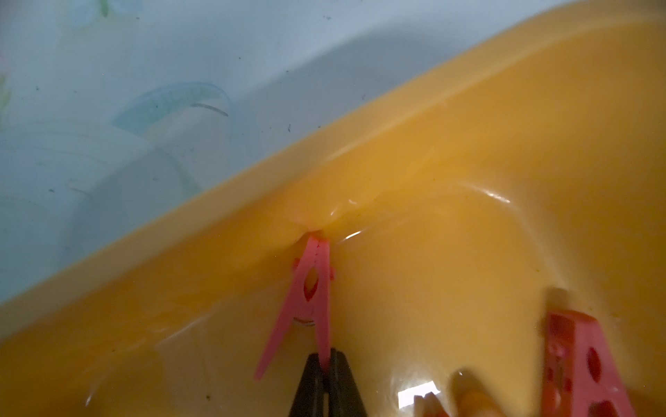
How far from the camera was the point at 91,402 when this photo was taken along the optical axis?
9.9 cm

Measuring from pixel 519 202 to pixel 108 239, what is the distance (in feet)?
0.58

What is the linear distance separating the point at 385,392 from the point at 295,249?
0.07 metres

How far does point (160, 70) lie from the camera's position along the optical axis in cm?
10.9

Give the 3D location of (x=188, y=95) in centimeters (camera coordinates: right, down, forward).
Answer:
(-6.4, -5.5, 10.8)

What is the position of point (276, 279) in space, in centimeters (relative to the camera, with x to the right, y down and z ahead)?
(-2.1, 2.3, 9.9)

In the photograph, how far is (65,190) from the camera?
0.11 m

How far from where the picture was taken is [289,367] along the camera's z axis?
0.316ft

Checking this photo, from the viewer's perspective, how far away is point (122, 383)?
99 millimetres

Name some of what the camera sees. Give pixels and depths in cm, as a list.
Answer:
- red clothespin (312, 289): 9.6 cm

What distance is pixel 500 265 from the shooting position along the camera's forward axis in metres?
0.10

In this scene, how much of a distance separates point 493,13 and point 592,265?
0.352 feet

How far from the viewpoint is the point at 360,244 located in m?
0.10

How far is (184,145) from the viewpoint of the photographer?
107 mm

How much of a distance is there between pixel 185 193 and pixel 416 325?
11.4 centimetres
